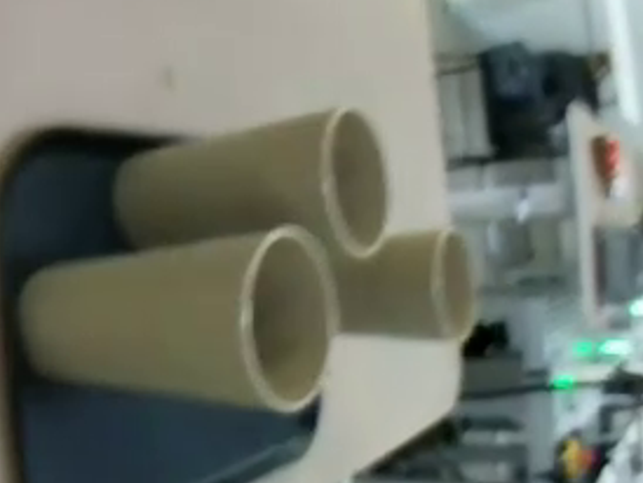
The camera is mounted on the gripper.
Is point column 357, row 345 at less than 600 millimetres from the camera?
No
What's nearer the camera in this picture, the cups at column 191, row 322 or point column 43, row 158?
The cups at column 191, row 322
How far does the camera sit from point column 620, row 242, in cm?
234.4 centimetres
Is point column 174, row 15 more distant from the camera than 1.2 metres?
No
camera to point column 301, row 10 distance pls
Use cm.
78.7 centimetres
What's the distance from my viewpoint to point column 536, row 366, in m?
2.551 metres
